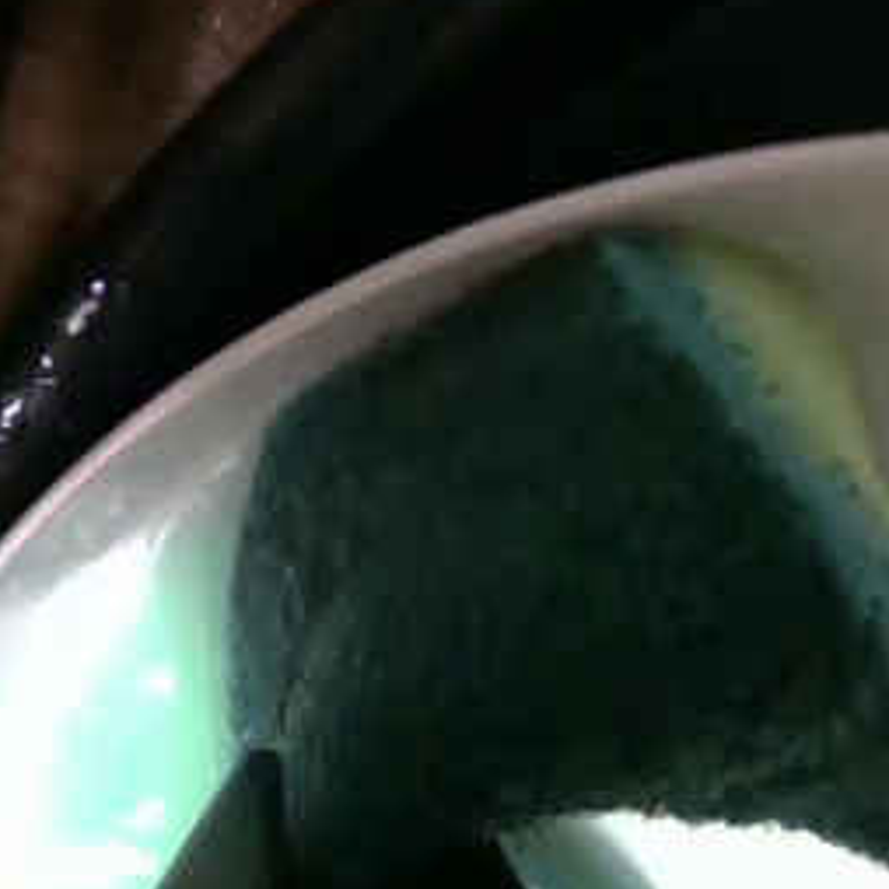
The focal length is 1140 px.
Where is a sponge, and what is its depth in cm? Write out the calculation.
Location: (600, 603)
Opposite edges: (615, 810), (639, 236)
Size in pixels = sqrt((639 - 615)^2 + (810 - 236)^2) = 575 px
Real size: about 4.7 cm
Distance from the camera = focal length * real size / size in pixels = 1140 * 4.7 / 575 = 9.3 cm
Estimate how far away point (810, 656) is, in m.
0.093
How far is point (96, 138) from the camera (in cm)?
10.3
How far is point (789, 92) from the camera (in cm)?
9.5
